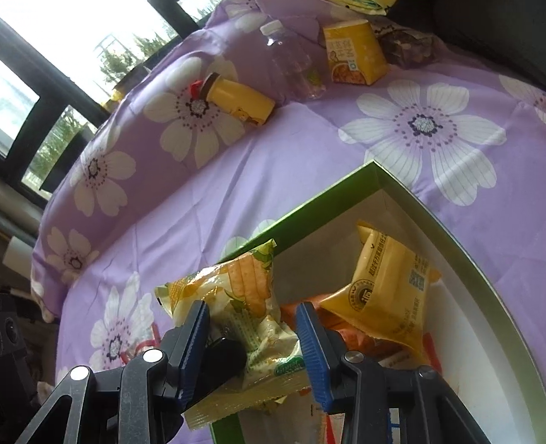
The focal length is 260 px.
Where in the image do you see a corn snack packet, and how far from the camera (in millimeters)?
(254, 291), 121 millimeters

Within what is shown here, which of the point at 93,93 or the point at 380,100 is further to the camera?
the point at 93,93

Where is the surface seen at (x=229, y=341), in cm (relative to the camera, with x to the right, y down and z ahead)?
(-1.9, 5.4, 10.6)

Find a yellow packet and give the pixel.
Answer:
[395, 282]

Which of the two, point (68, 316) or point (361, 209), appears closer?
point (361, 209)

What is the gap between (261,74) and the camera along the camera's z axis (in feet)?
1.45

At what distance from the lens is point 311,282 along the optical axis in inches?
9.58

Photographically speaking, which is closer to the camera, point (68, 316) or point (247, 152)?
point (247, 152)

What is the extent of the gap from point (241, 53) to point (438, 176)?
0.41 metres

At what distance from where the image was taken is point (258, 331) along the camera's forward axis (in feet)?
0.39

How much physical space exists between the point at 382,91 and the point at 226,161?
12.02 inches

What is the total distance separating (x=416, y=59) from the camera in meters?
0.35

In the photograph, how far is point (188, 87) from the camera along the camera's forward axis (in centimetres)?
46.1

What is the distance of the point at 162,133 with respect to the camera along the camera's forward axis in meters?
0.49

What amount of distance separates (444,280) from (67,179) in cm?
82.9

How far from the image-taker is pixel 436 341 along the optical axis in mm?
154

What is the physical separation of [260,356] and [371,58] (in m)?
0.47

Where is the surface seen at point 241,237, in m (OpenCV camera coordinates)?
(-0.040, 0.020, 0.323)

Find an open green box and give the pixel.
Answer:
[337, 195]

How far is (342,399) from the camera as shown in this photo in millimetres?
63
